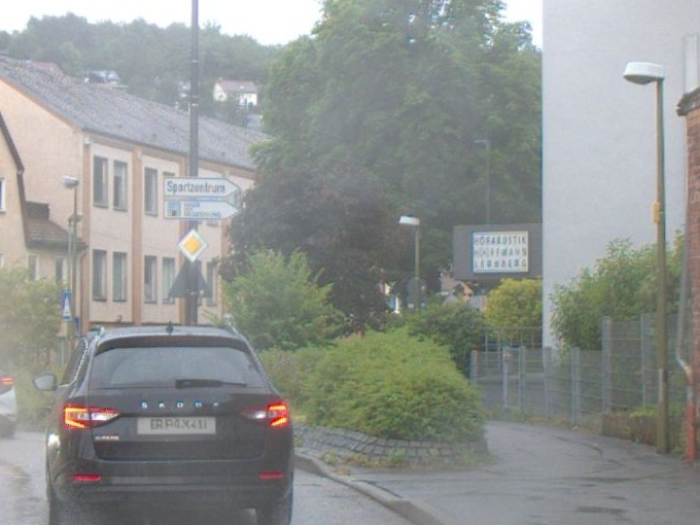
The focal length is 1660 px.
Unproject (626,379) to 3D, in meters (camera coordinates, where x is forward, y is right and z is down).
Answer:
(21.49, 3.47, 1.42)

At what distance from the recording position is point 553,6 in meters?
29.9

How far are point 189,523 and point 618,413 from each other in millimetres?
11904

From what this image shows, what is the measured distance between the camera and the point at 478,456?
1756cm

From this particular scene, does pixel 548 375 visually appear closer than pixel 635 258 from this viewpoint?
No

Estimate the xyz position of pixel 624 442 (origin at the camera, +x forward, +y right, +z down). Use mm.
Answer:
(20059, 3215, 2023)

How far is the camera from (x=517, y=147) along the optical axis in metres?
63.1

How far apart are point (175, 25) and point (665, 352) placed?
12.8 metres

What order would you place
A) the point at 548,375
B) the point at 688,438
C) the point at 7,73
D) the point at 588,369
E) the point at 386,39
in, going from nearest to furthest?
the point at 688,438, the point at 588,369, the point at 548,375, the point at 386,39, the point at 7,73

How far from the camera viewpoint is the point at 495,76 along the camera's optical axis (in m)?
62.5

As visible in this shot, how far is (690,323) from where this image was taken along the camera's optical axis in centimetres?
1838

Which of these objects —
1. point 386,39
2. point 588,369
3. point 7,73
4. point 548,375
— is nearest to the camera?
point 588,369

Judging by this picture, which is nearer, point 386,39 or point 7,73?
point 386,39

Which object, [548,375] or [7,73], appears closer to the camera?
[548,375]

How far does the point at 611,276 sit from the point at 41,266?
138 ft

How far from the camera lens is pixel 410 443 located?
17.6 m

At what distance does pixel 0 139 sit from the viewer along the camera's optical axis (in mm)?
61093

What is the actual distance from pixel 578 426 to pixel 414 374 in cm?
600

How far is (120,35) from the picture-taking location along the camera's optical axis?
93.6 feet

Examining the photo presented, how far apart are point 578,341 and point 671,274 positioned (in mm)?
6021

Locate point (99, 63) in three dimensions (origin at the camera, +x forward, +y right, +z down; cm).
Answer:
(2837, -430, -327)

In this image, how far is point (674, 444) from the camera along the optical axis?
18634 millimetres

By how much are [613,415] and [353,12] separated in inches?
1655
